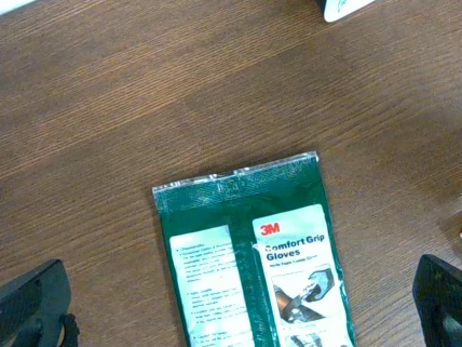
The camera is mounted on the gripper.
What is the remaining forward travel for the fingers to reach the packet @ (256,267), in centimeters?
Close to 14.4 centimeters.
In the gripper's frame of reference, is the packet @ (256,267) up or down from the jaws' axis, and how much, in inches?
Shift 5.4 inches down.
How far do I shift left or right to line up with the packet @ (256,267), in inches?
Close to 0.4 inches to the right.
